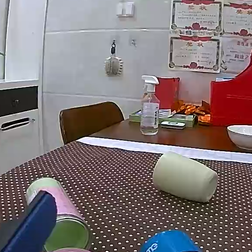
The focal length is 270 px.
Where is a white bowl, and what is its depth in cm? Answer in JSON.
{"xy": [251, 137], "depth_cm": 82.1}
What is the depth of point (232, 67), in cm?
137.8
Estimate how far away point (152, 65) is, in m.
1.471
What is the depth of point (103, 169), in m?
0.618
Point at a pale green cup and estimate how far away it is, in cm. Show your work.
Position in the image: (185, 177)
Endpoints: (155, 167), (216, 190)
Apparent size = sqrt((216 - 155)^2 + (190 - 167)^2) = 65 px
Physical size ≈ 12.1 cm
Distance = focal length * physical size / apparent size = 270 * 12.1 / 65 = 50.3 cm
